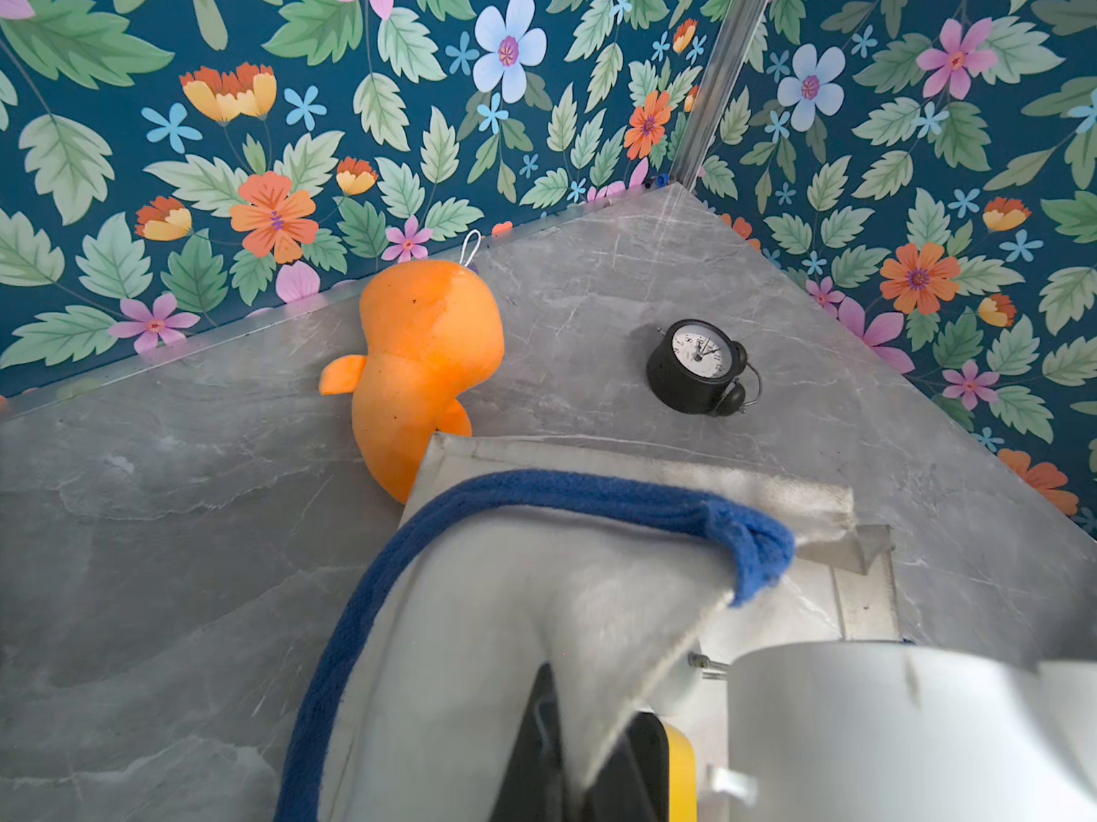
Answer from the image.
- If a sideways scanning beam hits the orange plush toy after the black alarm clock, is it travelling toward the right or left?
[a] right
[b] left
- [b] left
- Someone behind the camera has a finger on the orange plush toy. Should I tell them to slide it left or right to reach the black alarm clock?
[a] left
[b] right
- [b] right
